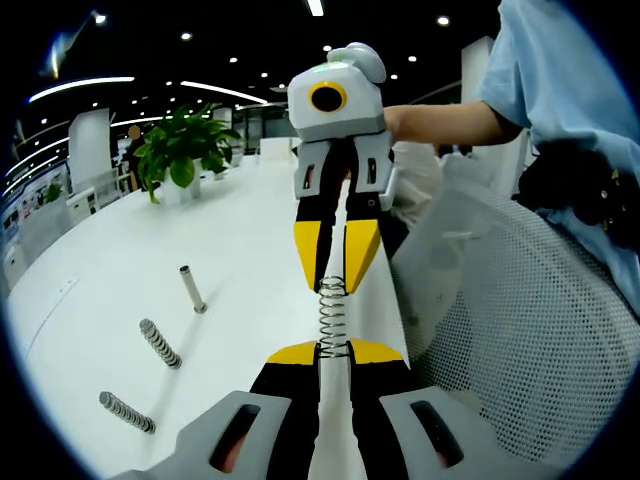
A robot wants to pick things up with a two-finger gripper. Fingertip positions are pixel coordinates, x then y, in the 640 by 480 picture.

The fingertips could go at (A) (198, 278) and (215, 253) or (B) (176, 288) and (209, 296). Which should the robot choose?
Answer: B

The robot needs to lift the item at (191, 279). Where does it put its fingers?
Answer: [[179, 296], [205, 285]]

